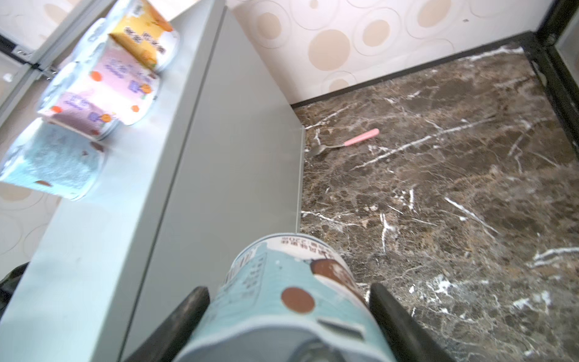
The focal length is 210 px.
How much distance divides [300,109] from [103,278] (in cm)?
57.1

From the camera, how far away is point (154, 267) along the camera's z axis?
18.9 cm

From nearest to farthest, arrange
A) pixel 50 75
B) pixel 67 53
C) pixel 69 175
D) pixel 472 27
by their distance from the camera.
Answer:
pixel 69 175 < pixel 472 27 < pixel 67 53 < pixel 50 75

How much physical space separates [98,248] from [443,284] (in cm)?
47.1

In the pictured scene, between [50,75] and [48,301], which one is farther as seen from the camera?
[50,75]

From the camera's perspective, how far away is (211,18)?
286 mm

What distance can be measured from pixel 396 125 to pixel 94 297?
55.2 centimetres

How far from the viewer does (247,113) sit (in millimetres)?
345

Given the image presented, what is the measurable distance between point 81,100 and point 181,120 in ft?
0.488

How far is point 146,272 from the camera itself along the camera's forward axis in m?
0.183

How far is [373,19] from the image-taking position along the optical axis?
45.1cm

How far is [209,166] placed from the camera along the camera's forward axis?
0.852 feet

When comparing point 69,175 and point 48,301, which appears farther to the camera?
point 69,175

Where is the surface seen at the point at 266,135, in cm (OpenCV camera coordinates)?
(-4.5, -8.2, 39.4)

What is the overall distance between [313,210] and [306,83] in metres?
0.361

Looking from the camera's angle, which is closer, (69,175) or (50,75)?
(69,175)

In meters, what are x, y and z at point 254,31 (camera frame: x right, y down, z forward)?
(-0.086, -0.339, 0.496)

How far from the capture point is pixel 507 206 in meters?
0.343

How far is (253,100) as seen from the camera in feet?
1.201

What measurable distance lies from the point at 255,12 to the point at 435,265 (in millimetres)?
597

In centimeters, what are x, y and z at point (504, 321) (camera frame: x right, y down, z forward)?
(31.0, 19.0, 30.0)

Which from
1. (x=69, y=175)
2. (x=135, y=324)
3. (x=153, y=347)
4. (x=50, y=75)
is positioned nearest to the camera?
(x=153, y=347)

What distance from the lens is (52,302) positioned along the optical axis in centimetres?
19.6
